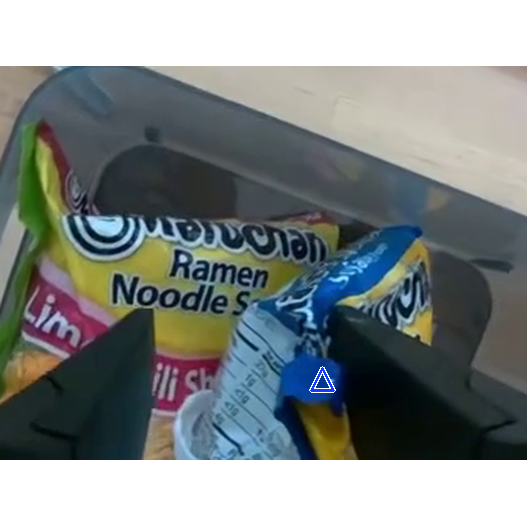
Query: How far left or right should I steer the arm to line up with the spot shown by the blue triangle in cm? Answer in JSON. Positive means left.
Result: {"left_cm": -1.3}
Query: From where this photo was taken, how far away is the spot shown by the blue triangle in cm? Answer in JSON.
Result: {"estimate_cm": 10.2}
